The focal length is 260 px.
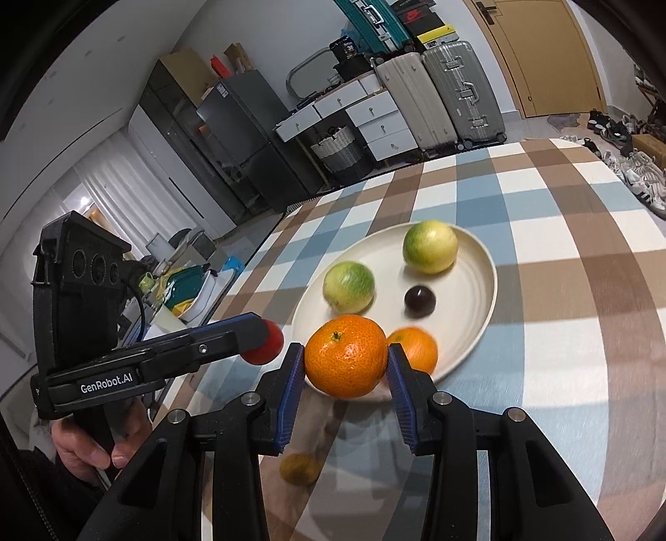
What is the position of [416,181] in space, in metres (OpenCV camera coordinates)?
(0.122, -0.186, 0.404)

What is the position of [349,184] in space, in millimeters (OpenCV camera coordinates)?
(37, -879, 2026)

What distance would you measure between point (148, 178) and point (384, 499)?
13.638ft

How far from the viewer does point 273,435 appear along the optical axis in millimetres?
63

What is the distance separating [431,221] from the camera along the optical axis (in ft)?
0.70

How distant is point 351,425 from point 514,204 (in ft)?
0.95

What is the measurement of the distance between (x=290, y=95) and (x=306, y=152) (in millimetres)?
696

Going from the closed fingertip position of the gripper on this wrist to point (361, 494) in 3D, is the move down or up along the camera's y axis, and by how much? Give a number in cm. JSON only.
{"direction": "down", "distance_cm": 10.4}

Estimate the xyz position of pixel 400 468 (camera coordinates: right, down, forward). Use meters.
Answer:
(0.036, 0.119, 0.136)

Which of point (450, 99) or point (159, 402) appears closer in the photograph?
point (159, 402)

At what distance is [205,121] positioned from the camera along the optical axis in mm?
1802

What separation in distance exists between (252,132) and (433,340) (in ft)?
7.70

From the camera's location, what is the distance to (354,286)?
226mm

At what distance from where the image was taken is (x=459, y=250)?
22.5cm

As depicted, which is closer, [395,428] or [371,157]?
[395,428]

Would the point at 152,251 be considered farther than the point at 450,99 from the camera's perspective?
Yes

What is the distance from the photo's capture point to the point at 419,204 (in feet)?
1.14

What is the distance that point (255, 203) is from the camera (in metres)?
2.76

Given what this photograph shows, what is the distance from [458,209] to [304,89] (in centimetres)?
236.0

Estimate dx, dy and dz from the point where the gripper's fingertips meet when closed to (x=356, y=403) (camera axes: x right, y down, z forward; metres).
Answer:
(0.008, 0.055, 0.060)

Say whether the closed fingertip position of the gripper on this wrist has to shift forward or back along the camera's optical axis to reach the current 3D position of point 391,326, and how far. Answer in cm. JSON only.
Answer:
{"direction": "forward", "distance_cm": 9.3}

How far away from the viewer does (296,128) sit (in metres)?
1.72

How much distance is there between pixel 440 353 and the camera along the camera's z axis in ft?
0.58

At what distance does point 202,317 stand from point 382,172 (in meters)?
1.56

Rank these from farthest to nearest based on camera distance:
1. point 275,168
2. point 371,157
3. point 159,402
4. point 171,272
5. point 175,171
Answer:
point 175,171 → point 275,168 → point 371,157 → point 171,272 → point 159,402

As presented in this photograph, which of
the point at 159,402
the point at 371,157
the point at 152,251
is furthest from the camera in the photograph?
the point at 371,157

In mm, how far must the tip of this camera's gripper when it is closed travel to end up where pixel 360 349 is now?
27
